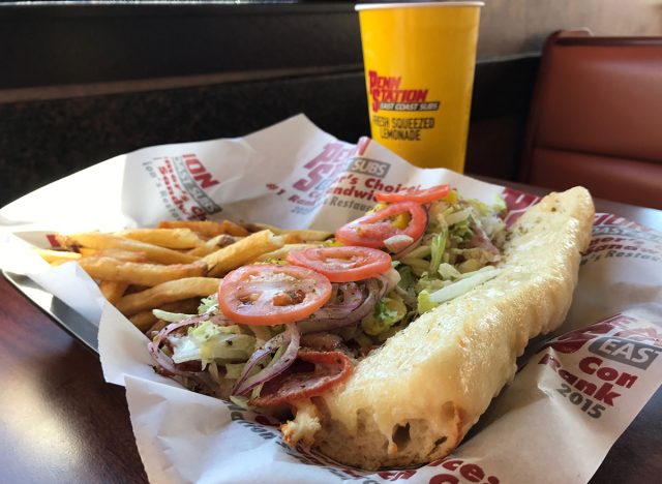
The golden brown bread crust vs the sub sandwich, which is nearer the lens? golden brown bread crust
The french fry at pixel (125, 245) vs the spot at (423, 119), which is nearer the lens? french fry at pixel (125, 245)
The pepperoni slice at pixel (306, 379) vs the pile of french fries, which is nearer the lens? pepperoni slice
The spot at (597, 303) vs the spot at (118, 17), which is nearer the lens? spot at (597, 303)
Camera-to-tomato slice at pixel (272, 294) range? (Unit: millimetres) Digits only. 413
What depth would a depth sensor at the camera report for the spot at (639, 271)? (Unit: millimetres) Digits only. 456
For the log: distance between the tomato slice at pixel (272, 294) and the spot at (118, 17)? (Unit: millimetres) Digits only. 336
Roughly how far is the french fry at pixel (125, 245) from the pepperoni slice at pixel (306, 379) in the actual scene? (Unit: millimetres) Digits only. 166
